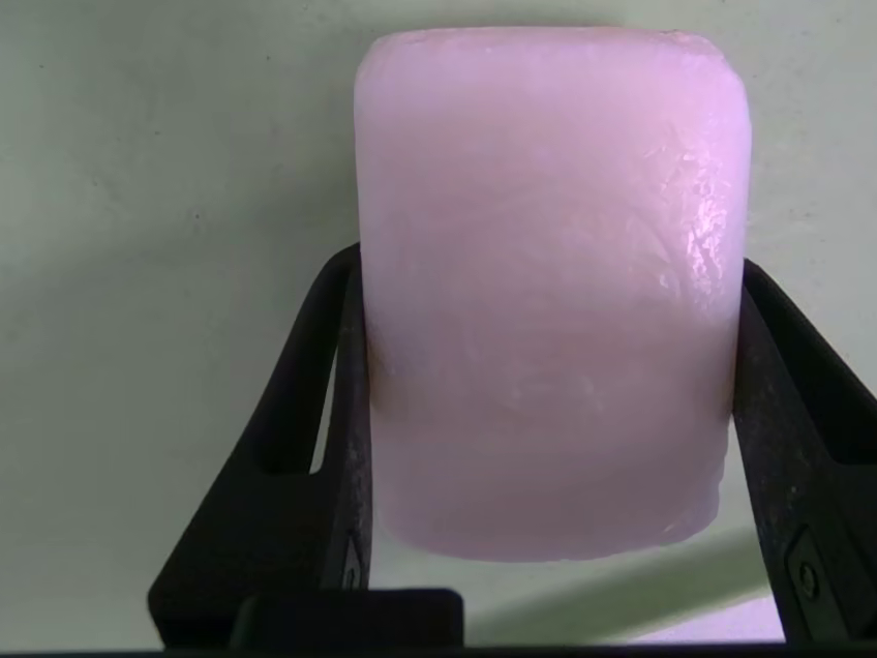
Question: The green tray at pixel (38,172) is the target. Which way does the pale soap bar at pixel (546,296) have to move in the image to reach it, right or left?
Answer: Left

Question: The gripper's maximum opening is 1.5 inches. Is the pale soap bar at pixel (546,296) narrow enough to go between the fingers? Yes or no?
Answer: No

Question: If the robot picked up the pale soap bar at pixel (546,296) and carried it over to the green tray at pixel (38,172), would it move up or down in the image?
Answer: Up

